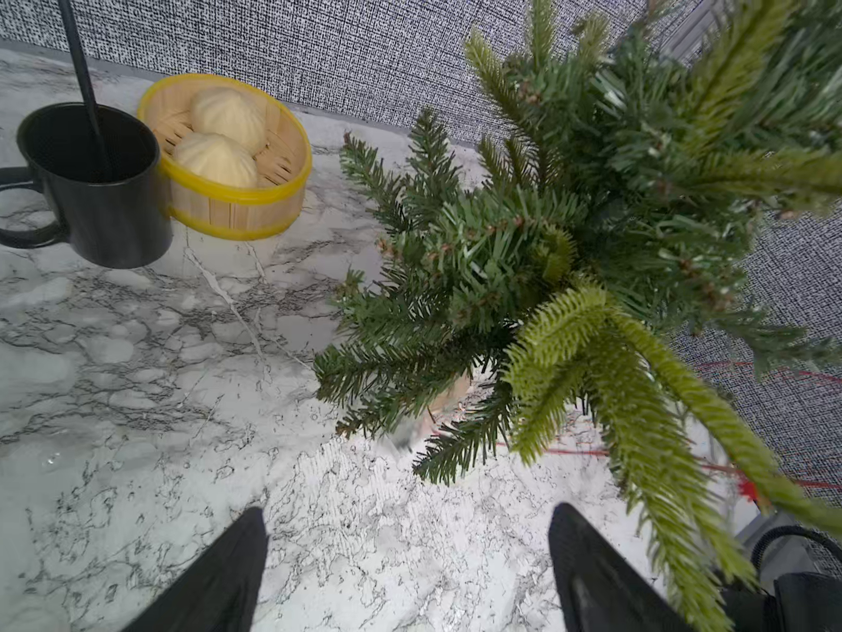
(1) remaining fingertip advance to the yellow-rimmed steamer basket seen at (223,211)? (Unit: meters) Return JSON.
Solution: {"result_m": 0.292}
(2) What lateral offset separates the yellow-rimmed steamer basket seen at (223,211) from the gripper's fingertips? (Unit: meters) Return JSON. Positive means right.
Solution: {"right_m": -0.174}
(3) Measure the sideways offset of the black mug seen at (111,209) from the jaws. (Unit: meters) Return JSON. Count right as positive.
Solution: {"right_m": -0.218}
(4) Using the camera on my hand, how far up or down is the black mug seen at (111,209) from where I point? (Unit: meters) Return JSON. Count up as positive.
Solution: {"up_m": 0.039}
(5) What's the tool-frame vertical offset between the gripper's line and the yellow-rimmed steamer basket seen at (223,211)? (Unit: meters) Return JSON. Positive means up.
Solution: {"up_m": 0.022}
